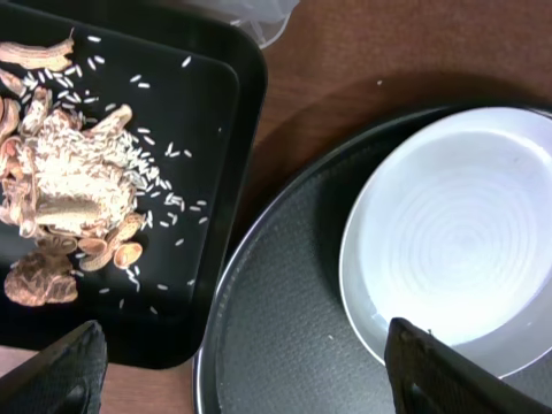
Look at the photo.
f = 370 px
> I'd like the distance from the camera to the pale grey plate at (478, 219). Answer in centimetres. Just the number. Answer none if you can't see it.
26.9
